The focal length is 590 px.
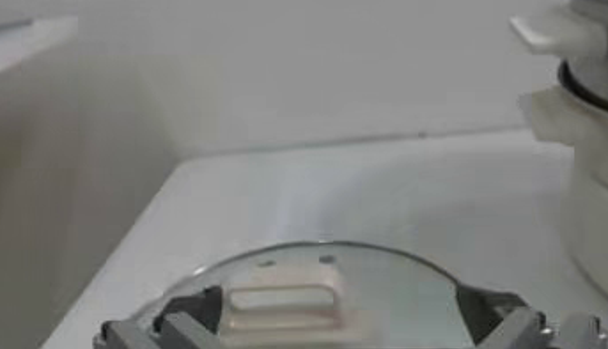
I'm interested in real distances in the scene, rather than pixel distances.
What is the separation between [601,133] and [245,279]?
246mm

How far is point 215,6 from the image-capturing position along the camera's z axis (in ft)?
2.328

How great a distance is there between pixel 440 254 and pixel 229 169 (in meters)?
0.328

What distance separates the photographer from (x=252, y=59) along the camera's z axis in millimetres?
731

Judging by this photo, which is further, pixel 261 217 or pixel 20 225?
pixel 20 225

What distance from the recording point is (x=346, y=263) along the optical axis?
50.0 centimetres

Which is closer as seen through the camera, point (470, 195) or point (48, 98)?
point (470, 195)

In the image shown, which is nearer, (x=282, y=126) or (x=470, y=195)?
(x=470, y=195)

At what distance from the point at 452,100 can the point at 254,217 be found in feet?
0.962

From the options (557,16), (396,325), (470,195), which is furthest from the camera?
(470,195)

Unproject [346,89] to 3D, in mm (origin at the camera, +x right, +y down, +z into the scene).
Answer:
(53, -107, 733)

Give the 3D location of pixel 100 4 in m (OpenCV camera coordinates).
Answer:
(-0.255, -0.212, 0.725)

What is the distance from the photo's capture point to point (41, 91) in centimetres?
78.2

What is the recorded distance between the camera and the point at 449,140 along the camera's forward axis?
28.33 inches

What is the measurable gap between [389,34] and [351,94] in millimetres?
88

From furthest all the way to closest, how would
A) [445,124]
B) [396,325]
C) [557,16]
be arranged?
[445,124], [396,325], [557,16]

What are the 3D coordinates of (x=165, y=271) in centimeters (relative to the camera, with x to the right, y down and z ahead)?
(-12.7, 8.9, 53.9)

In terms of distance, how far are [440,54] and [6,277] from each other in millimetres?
731

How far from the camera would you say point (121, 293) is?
0.515m

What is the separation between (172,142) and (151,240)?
22.4 cm

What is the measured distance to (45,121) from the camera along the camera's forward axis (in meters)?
0.799

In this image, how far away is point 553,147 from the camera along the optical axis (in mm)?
654

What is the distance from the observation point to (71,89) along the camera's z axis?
30.54 inches
